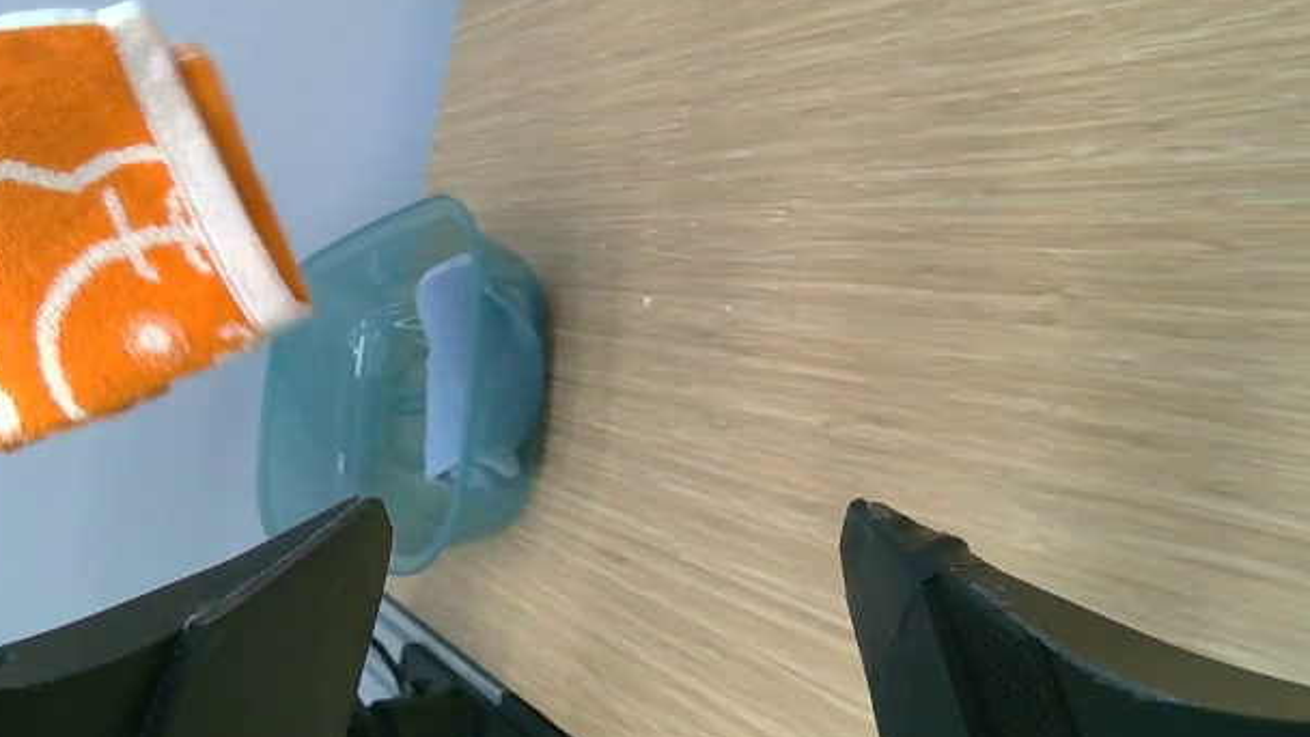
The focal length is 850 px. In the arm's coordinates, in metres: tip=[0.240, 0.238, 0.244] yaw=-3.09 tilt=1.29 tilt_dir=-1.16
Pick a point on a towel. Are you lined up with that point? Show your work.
Towel: pixel (113, 255)
Going straight down, the gripper lands at: (1123, 579)
Gap right in the picture: about -0.181 m
Gap up in the picture: about 0.097 m
Picture right, in the arm's axes = (cos(yaw), sin(yaw)) = (cos(-3.09), sin(-3.09)) = (-0.999, -0.052)
Picture up, in the arm's axes = (-sin(yaw), cos(yaw)) = (0.052, -0.999)
Move = gap right * picture right + gap up * picture up = -0.181 * (-0.999, -0.052) + 0.097 * (0.052, -0.999) = (0.186, -0.087) m
New position = tip + move = (0.240, 0.238) + (0.186, -0.087) = (0.426, 0.151) m
Distance to move = sqrt(0.186^2 + (-0.087)^2) = 0.205 m
Lined up (within 0.02 m)? 0.205 >= 0.02, so no
